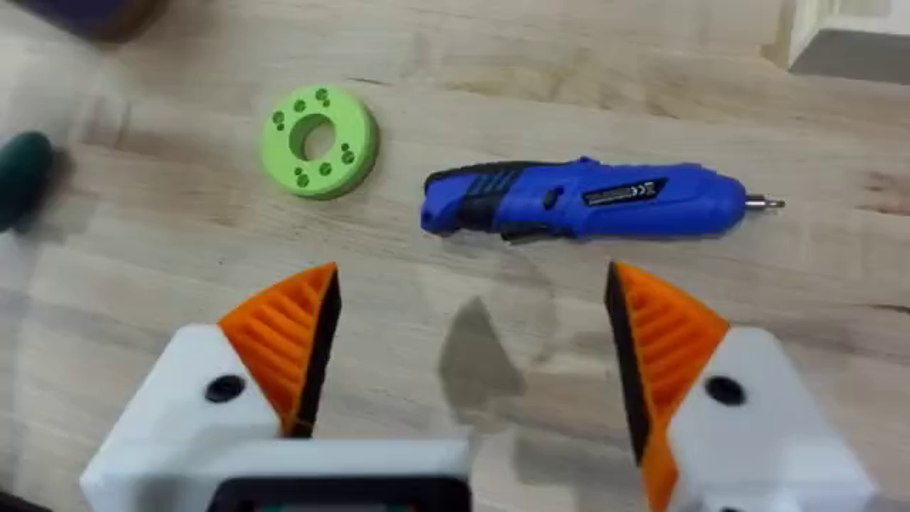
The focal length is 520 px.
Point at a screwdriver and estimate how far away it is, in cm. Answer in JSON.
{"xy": [590, 198], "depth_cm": 32.0}
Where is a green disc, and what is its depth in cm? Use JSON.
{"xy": [320, 140], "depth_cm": 40.9}
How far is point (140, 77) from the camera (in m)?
0.458
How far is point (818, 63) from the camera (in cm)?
33.7
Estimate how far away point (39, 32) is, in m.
0.491
